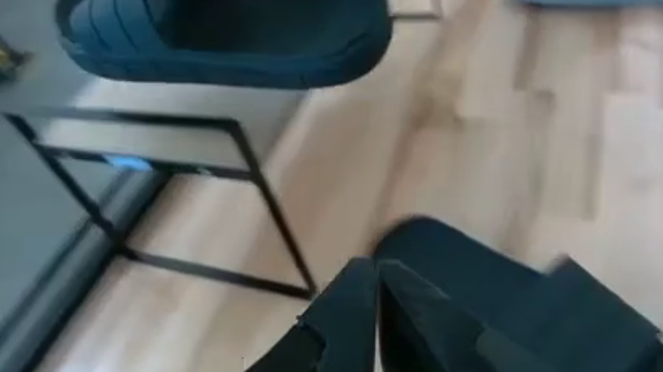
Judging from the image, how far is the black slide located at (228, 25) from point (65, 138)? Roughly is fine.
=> about 152 mm
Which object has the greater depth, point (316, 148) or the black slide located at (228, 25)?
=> point (316, 148)
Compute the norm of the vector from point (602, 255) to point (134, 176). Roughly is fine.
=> about 433 mm
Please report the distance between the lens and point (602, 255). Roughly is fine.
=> about 382 mm
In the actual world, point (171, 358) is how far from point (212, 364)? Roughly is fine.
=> about 36 mm
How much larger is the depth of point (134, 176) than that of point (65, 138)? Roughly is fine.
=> about 177 mm
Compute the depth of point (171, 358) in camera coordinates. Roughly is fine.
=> about 404 mm
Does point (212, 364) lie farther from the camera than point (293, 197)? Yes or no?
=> no
